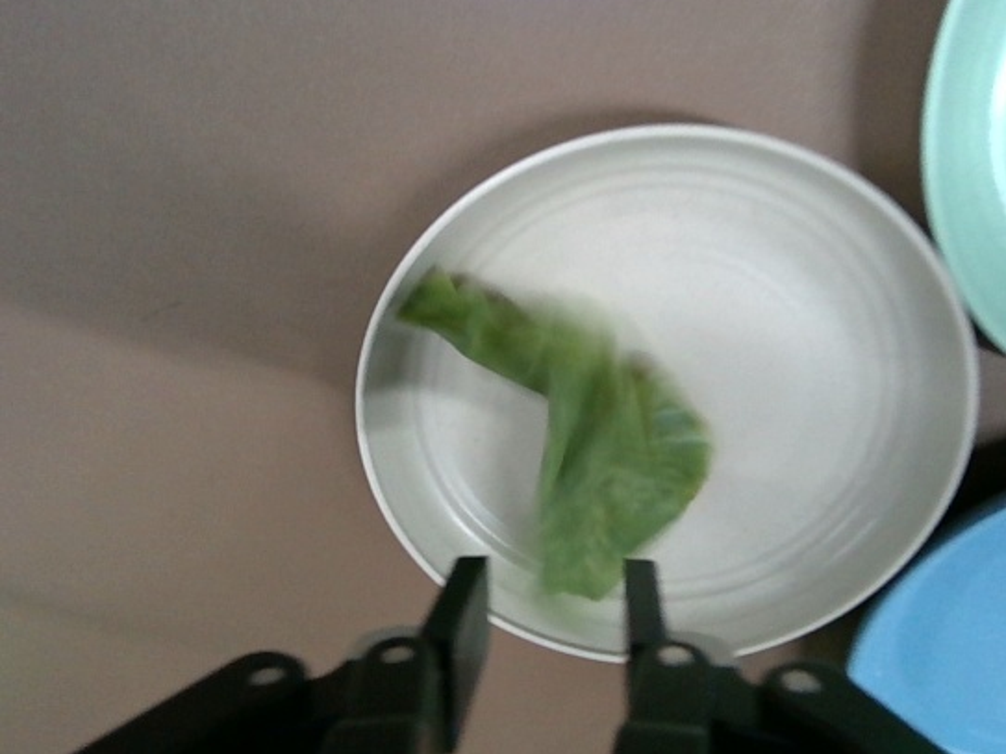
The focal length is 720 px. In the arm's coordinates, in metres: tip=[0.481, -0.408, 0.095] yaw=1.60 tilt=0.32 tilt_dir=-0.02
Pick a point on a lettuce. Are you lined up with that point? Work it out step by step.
Lettuce: pixel (590, 454)
Going straight down, the gripper lands at: (568, 455)
Offset right in the image ≈ 0.007 m
Offset up in the image ≈ 0.001 m
Image right, in the arm's axes = (cos(yaw), sin(yaw)) = (cos(1.60), sin(1.60)) = (-0.029, 1.000)
Image up, in the arm's axes = (-sin(yaw), cos(yaw)) = (-1.000, -0.029)
Move = offset right × image right + offset up × image up = 0.007 × (-0.029, 1.000) + 0.001 × (-1.000, -0.029) = (-0.001, 0.007) m
Goal = tip + move = (0.481, -0.408) + (-0.001, 0.007) = (0.480, -0.401) m
Distance to move = √((-0.001)² + 0.007²) = 0.007 m
Lined up (within 0.02 m)? 0.007 < 0.02, so yes
